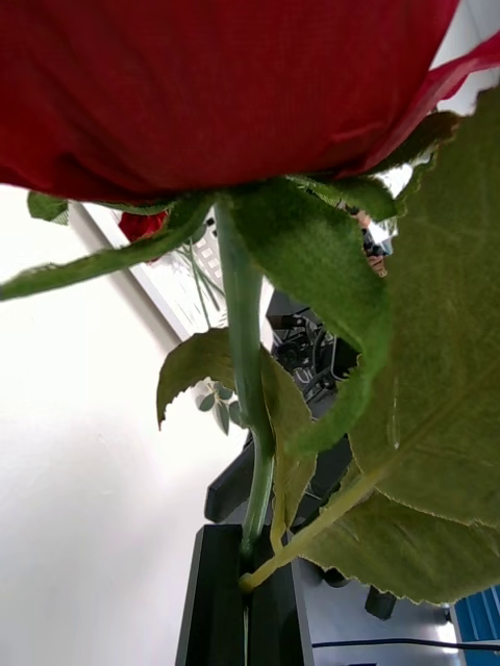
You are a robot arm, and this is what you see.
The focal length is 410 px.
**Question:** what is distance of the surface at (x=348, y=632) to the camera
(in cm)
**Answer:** approximately 224.3 cm

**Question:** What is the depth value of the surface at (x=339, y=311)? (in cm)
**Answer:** approximately 6.1 cm

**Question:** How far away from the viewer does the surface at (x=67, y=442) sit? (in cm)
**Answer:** approximately 43.6 cm

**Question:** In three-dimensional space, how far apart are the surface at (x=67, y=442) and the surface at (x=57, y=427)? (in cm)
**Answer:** approximately 2.0 cm

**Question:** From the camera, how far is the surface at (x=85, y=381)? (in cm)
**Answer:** approximately 49.1 cm

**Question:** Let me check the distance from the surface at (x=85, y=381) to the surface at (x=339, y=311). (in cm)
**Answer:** approximately 48.2 cm

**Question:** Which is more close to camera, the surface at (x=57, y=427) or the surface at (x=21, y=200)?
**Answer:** the surface at (x=57, y=427)

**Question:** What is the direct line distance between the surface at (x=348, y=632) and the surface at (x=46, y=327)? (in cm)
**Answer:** approximately 256.0 cm

